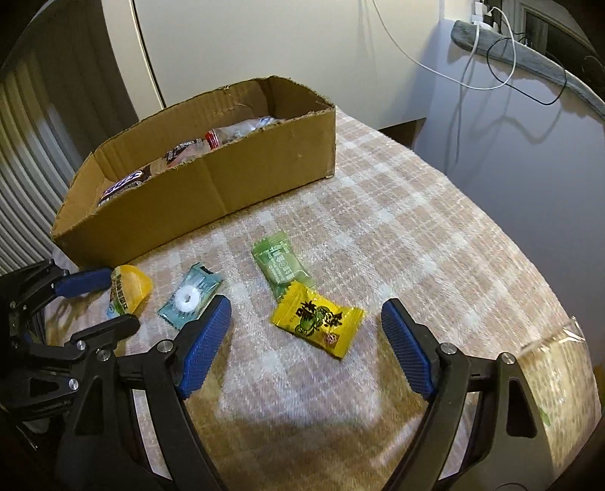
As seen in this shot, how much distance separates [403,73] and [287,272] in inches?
20.84

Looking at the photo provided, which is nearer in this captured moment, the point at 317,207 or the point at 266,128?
the point at 266,128

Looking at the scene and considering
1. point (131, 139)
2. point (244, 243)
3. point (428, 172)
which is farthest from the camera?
point (131, 139)

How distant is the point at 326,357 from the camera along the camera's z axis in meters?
0.11

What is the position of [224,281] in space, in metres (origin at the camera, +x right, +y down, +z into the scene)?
(-0.052, 0.028, 0.144)

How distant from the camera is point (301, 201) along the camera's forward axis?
182mm

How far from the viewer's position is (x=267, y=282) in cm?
14.3

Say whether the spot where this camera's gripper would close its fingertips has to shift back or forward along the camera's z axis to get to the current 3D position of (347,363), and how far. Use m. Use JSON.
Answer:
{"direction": "back", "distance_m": 0.020}

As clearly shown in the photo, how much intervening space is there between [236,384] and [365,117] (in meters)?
0.52

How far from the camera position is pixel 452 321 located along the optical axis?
11.4cm

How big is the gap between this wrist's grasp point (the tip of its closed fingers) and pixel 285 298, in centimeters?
1.2

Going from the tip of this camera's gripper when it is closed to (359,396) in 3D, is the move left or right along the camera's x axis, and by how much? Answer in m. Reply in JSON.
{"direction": "right", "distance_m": 0.027}

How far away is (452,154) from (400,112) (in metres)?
0.20

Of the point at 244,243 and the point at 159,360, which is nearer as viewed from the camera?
the point at 159,360

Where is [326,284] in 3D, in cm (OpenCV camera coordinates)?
(1.4, 2.7, 13.8)

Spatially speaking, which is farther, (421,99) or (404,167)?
(421,99)

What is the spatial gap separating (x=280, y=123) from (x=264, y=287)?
10.5 centimetres

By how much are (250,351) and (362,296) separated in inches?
2.84

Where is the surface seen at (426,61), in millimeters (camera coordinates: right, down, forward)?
(304, -438, 389)

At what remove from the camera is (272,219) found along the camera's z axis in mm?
173

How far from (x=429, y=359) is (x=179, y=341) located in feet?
0.31

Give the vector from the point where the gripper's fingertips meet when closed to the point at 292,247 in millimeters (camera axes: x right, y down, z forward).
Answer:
(-8, -31, 28)

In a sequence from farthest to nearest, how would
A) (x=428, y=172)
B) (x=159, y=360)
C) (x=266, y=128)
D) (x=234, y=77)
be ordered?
(x=234, y=77) > (x=428, y=172) > (x=266, y=128) > (x=159, y=360)

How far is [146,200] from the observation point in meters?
0.13

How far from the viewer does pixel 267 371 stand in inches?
4.30

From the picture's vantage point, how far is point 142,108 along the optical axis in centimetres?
22.1

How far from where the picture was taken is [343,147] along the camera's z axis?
0.22 meters
